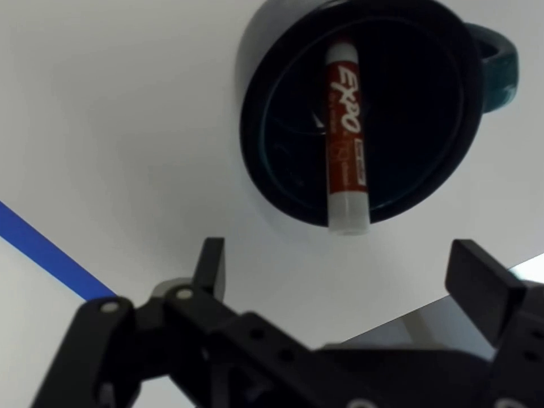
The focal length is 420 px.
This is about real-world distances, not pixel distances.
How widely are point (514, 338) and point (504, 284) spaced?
41 mm

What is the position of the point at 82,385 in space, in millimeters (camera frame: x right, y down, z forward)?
(-37, 36, 80)

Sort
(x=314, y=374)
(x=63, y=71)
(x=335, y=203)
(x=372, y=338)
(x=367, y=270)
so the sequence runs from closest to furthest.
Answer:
(x=314, y=374)
(x=335, y=203)
(x=63, y=71)
(x=367, y=270)
(x=372, y=338)

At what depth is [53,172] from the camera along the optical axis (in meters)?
0.260

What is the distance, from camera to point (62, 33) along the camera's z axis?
21.6 centimetres

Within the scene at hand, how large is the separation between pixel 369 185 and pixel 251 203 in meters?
0.110

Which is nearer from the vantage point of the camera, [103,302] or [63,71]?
[103,302]

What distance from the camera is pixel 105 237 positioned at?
0.294m

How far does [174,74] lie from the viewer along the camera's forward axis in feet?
0.772

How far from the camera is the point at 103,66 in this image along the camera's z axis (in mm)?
228

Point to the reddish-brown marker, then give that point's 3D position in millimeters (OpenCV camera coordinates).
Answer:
[345,130], at (32, -33, 185)

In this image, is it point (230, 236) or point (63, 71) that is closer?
point (63, 71)

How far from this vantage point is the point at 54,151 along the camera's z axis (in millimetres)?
252

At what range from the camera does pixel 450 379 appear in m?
0.088

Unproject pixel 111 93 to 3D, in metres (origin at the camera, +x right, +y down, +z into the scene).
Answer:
(-0.092, -0.064, 0.237)

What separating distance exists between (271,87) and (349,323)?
286 mm

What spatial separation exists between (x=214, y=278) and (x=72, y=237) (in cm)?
20.6

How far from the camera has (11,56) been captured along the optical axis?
219mm
